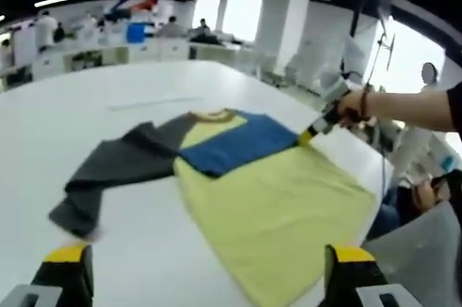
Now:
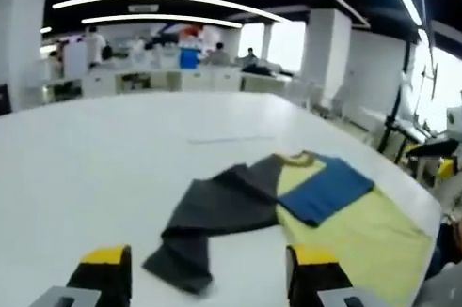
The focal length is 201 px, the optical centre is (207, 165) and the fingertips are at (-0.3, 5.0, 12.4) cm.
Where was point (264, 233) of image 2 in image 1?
[159, 183]
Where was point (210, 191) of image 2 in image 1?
[114, 148]
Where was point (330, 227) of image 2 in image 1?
[236, 179]
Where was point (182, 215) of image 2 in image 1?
[83, 170]
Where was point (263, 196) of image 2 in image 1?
[164, 150]
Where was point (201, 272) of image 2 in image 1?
[88, 218]
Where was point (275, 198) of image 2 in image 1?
[176, 151]
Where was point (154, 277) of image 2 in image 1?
[55, 225]
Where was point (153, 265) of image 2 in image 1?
[55, 215]
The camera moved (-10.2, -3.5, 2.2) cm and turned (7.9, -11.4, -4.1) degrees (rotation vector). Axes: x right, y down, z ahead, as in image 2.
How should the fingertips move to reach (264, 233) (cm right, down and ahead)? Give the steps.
Match in image 1: (159, 183)
Lens distortion: too large to triangulate
Estimated depth ≈ 27.5 cm
Right of the camera ≈ 8.5 cm
Down from the camera ≈ 9.9 cm
Offset = (right, down, depth) - fingertips = (8.5, 9.9, 27.5) - (-0.3, 5.0, 12.4) = (8.8, 4.9, 15.1) cm
Between the fingers? no
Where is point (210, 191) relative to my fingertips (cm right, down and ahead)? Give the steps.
Match in image 1: (114, 148)
Lens distortion: too large to triangulate
Estimated depth ≈ 33.8 cm
Right of the camera = (x - centre x) · depth / focal length = (210 - 207) · 33.8 / 201 = 0.5 cm
Down from the camera = (y - centre y) · depth / focal length = (191 - 165) · 33.8 / 201 = 4.4 cm
Offset = (right, down, depth) - fingertips = (0.5, 4.4, 33.8) - (-0.3, 5.0, 12.4) = (0.8, -0.6, 21.4) cm
Between the fingers? no
